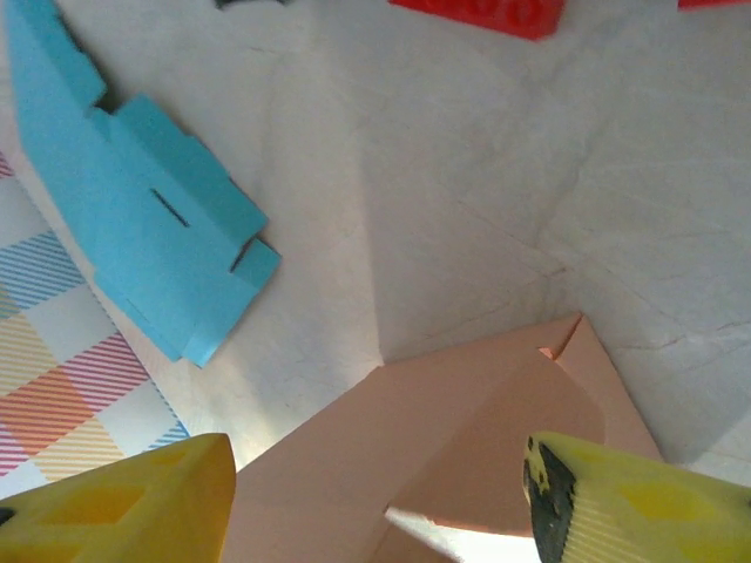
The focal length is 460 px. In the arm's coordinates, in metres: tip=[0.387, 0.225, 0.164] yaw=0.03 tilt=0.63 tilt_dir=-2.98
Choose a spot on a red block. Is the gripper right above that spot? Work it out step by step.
Red block: at (522, 18)
Spot straight below the gripper: (580, 218)
Offset right in the image ≈ -0.028 m
Offset up in the image ≈ 0.075 m
Image right, in the arm's axes = (cos(yaw), sin(yaw)) = (cos(0.03), sin(0.03)) = (1.000, 0.030)
Image up, in the arm's axes = (-sin(yaw), cos(yaw)) = (-0.030, 1.000)
Move = offset right × image right + offset up × image up = -0.028 × (1.000, 0.030) + 0.075 × (-0.030, 1.000) = (-0.030, 0.074) m
New position = tip + move = (0.387, 0.225) + (-0.030, 0.074) = (0.357, 0.299) m
Distance to move = √((-0.030)² + 0.074²) = 0.080 m
Lined up (within 0.02 m)? 0.080 ≥ 0.02, so no
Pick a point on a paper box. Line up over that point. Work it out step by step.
Paper box: at (424, 442)
Spot straight below the gripper: (580, 218)
Offset right in the image ≈ -0.017 m
Offset up in the image ≈ -0.056 m
Image right, in the arm's axes = (cos(yaw), sin(yaw)) = (cos(0.03), sin(0.03)) = (1.000, 0.030)
Image up, in the arm's axes = (-sin(yaw), cos(yaw)) = (-0.030, 1.000)
Move = offset right × image right + offset up × image up = -0.017 × (1.000, 0.030) + (-0.056) × (-0.030, 1.000) = (-0.015, -0.057) m
New position = tip + move = (0.387, 0.225) + (-0.015, -0.057) = (0.372, 0.168) m
Distance to move = √((-0.015)² + (-0.057)²) = 0.059 m
Lined up before moving (within 0.02 m)? 0.059 ≥ 0.02, so no
